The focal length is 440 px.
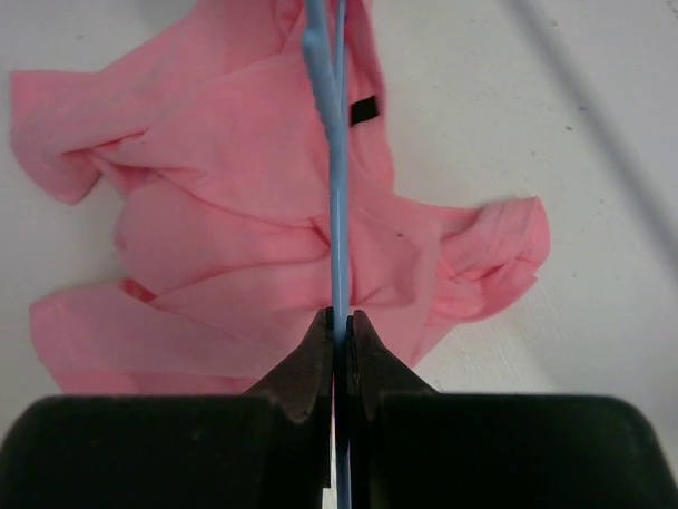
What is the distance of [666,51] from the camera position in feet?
1.378

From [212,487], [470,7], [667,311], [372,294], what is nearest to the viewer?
[212,487]

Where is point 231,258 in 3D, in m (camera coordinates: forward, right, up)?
(0.255, -0.062, -0.003)

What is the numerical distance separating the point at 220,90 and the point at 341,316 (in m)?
0.195

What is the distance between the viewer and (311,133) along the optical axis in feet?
0.943

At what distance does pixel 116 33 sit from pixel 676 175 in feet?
1.597

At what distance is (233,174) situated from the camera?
26.6 cm

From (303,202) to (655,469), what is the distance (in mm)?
248

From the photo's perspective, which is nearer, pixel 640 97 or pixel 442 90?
pixel 442 90

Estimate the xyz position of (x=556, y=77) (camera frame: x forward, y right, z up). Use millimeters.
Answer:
(389, 196, 160)

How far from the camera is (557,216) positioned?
35.8 centimetres

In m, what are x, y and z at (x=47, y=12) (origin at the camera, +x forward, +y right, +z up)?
(0.321, -0.214, 0.177)

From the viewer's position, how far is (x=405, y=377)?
3.51 inches

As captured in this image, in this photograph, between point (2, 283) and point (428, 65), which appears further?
point (428, 65)

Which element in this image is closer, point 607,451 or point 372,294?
point 607,451

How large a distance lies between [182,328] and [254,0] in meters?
0.217

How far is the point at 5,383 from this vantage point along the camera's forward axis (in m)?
0.265

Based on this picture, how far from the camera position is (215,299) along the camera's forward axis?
0.238 metres

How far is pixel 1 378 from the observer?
265mm

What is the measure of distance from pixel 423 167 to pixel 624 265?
188mm

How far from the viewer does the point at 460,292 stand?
0.984ft

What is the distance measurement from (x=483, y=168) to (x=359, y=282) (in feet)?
0.542

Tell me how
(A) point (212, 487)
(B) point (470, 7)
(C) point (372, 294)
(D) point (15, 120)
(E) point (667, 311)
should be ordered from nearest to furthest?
(A) point (212, 487), (C) point (372, 294), (D) point (15, 120), (E) point (667, 311), (B) point (470, 7)
